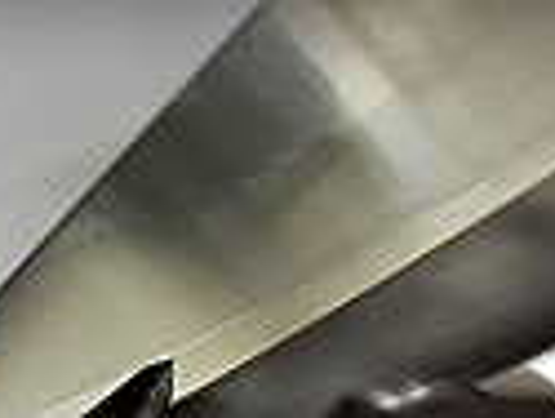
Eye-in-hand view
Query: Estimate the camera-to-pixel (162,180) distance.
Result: 13.5 centimeters
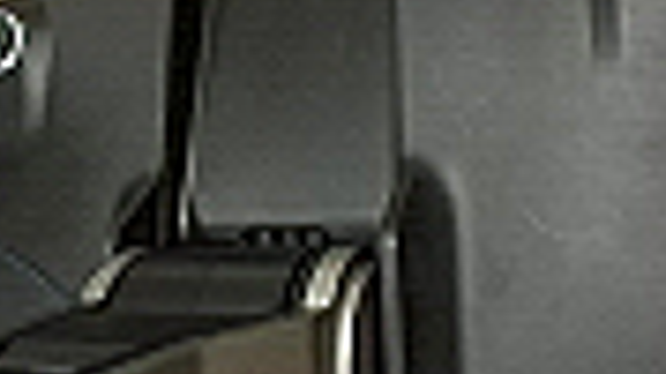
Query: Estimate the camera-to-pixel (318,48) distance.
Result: 52.0 centimeters
